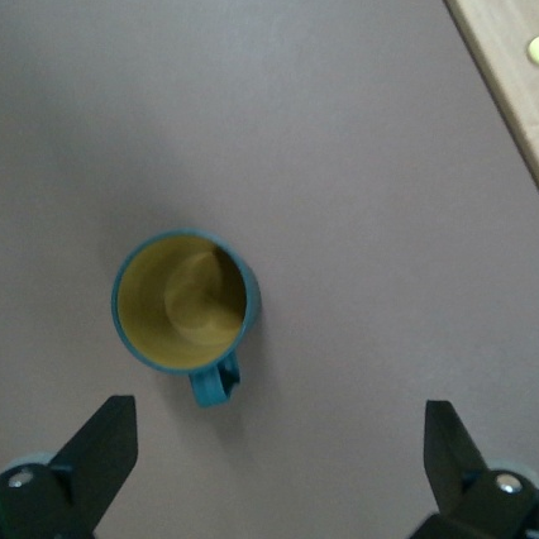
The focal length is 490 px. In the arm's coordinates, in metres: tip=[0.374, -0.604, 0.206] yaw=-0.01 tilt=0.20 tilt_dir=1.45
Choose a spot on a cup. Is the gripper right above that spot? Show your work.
Cup: pixel (184, 300)
Where the gripper would land: (294, 353)
Error right in the picture: about -0.084 m
Error up in the picture: about 0.042 m
Picture right, in the arm's axes = (cos(yaw), sin(yaw)) = (cos(-0.01), sin(-0.01)) = (1.000, -0.010)
Picture up, in the arm's axes = (-sin(yaw), cos(yaw)) = (0.010, 1.000)
Move = error right * picture right + error up * picture up = -0.084 * (1.000, -0.010) + 0.042 * (0.010, 1.000) = (-0.084, 0.043) m
Target = tip + move = (0.374, -0.604) + (-0.084, 0.043) = (0.290, -0.561) m
Distance to move = sqrt((-0.084)^2 + 0.043^2) = 0.094 m
Lined up (within 0.02 m)? 0.094 >= 0.02, so no
